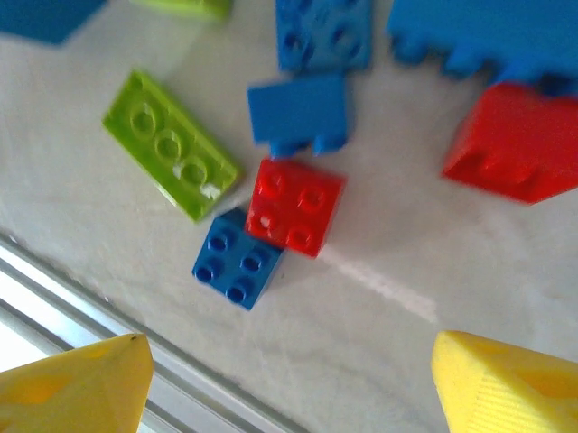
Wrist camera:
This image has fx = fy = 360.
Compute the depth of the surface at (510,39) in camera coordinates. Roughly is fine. About 9 centimetres.
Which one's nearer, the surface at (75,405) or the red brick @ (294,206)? The surface at (75,405).
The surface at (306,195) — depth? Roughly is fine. About 13 centimetres.
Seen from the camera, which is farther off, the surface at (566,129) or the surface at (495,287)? The surface at (495,287).
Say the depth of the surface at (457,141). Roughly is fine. About 12 centimetres.
